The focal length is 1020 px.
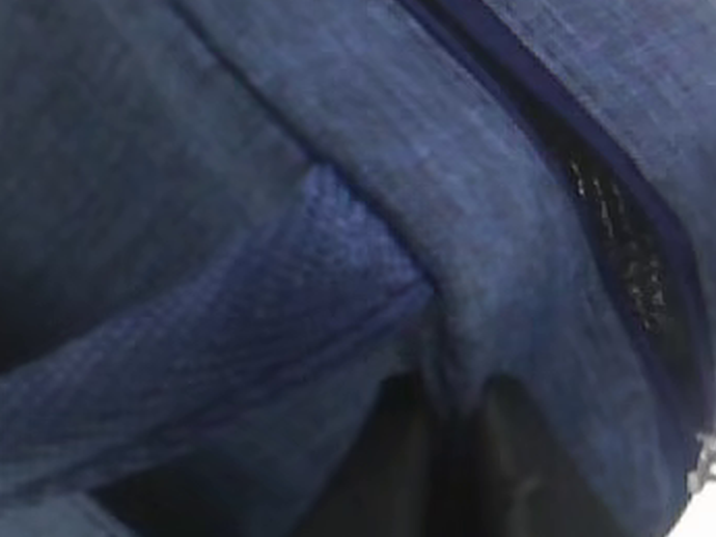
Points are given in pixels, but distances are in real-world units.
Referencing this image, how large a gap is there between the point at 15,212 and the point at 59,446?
0.165 feet

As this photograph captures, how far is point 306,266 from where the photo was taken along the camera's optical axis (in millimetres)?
103

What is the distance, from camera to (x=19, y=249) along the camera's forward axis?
0.152 meters

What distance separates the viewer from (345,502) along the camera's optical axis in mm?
91

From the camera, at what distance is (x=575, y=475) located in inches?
3.73

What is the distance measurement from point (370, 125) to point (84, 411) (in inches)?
1.64

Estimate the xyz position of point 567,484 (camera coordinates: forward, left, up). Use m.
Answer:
(0.092, -0.019, -0.019)

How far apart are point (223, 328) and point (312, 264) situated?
11 millimetres

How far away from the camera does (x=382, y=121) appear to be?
106 mm

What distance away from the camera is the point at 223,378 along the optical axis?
106 millimetres

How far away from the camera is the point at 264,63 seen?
10.9 centimetres

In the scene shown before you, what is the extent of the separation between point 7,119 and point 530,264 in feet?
0.258

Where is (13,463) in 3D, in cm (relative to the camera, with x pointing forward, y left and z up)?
(11.3, 3.6, -2.0)

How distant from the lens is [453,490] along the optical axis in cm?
10.7
